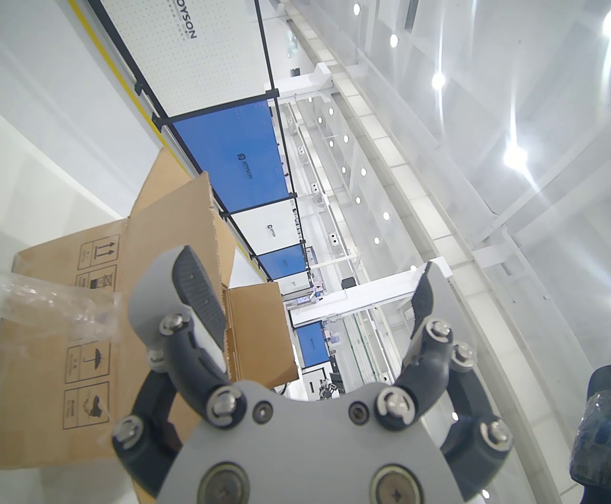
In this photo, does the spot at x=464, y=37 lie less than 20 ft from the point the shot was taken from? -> Yes.
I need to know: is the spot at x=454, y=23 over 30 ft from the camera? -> No.
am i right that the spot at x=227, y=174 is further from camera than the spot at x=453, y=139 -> No.
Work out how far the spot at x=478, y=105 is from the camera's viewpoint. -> Close to 12.5 ft.
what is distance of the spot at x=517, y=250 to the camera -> It's about 12.6 ft away.
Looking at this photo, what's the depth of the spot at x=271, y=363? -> Maybe 1.5 ft.
